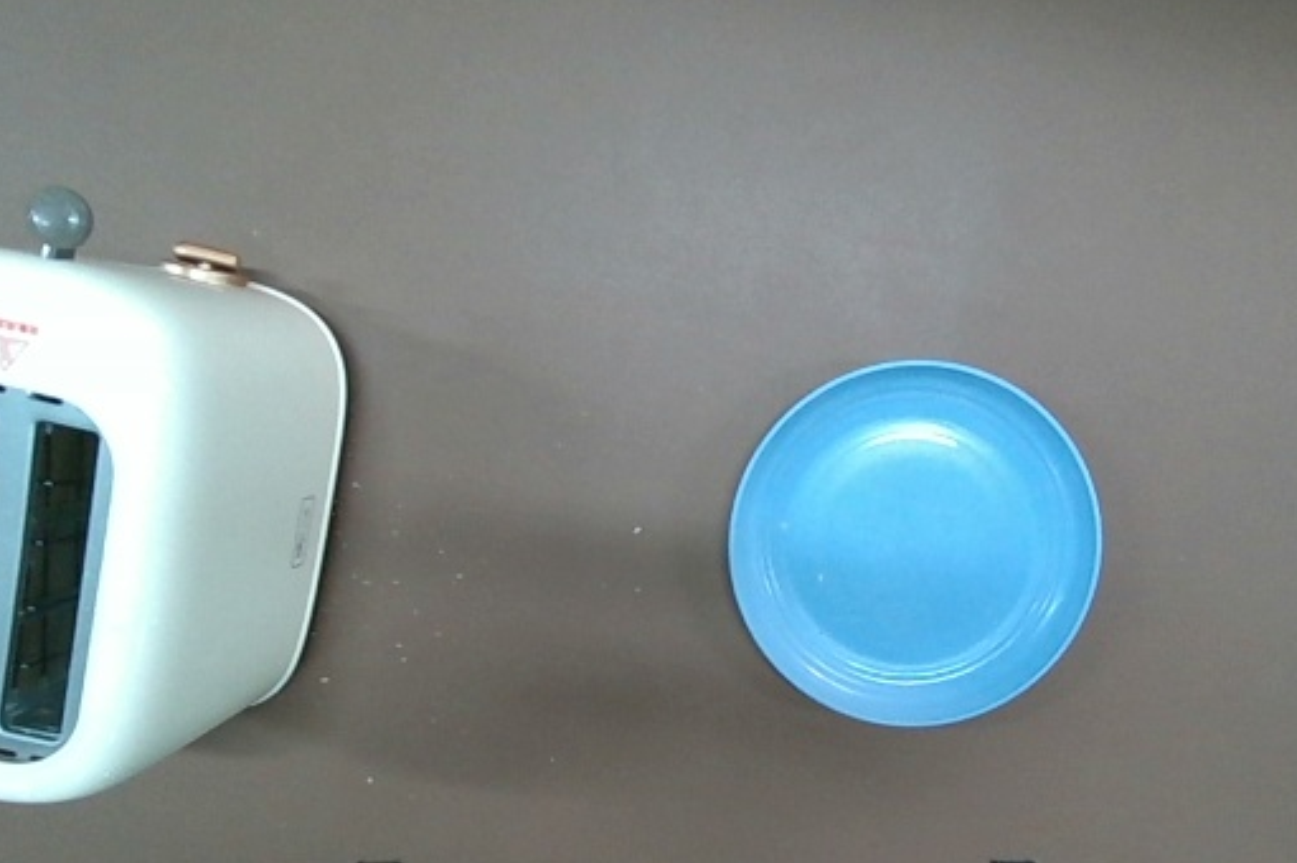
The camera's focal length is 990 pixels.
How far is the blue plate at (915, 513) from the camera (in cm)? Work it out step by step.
Actual span ≈ 19.9 cm
Edges: (729, 543), (1100, 543)
Apparent span = 1100 - 729 = 371 px
Depth = focal length · actual span / apparent span = 990 · 19.9 / 371 = 53.1 cm
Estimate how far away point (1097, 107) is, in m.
0.518
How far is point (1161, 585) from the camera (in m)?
0.552
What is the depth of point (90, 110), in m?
0.512
